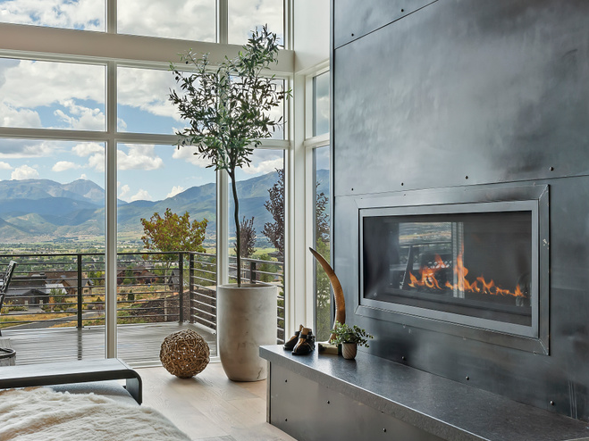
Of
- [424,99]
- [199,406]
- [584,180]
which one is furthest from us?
[199,406]

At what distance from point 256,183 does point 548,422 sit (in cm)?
396

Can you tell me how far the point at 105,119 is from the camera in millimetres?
5618

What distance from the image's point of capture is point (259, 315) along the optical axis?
517 cm

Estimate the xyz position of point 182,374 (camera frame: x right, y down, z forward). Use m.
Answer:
(-0.84, 1.16, 5.16)

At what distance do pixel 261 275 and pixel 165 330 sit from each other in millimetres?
946

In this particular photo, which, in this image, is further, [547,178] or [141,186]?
[141,186]

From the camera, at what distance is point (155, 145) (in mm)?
5758

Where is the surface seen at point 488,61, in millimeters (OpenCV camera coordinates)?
(816, -671, 2871)

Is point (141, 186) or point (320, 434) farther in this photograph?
point (141, 186)

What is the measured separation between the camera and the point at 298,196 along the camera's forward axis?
19.9 ft

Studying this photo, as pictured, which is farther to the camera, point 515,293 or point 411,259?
point 411,259

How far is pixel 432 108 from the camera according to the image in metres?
3.23

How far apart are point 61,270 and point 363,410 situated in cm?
330

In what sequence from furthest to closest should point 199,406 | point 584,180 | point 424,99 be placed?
point 199,406 → point 424,99 → point 584,180

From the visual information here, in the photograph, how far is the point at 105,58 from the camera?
5.54 meters

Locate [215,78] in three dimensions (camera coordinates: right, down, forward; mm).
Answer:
(-608, -1103, 5322)

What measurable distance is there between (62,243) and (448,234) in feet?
11.5

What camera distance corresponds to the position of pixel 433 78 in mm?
3231

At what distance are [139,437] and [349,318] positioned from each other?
1.95 meters

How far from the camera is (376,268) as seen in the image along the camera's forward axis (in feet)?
12.4

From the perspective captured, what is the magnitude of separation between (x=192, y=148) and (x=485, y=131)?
3.40 meters

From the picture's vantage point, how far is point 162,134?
5.73 meters
